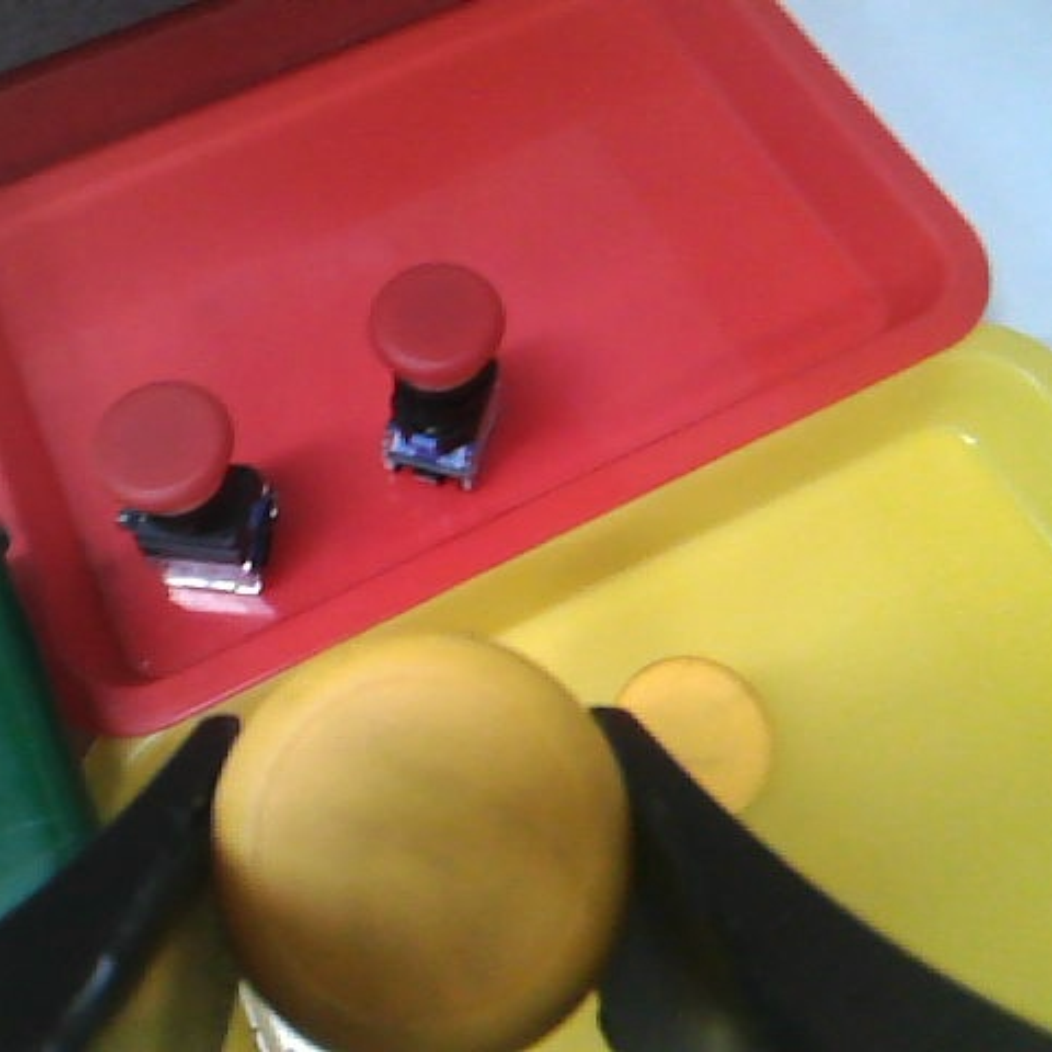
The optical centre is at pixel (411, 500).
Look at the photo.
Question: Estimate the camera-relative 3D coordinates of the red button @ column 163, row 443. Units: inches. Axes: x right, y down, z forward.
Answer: (-2.6, -0.6, 11.3)

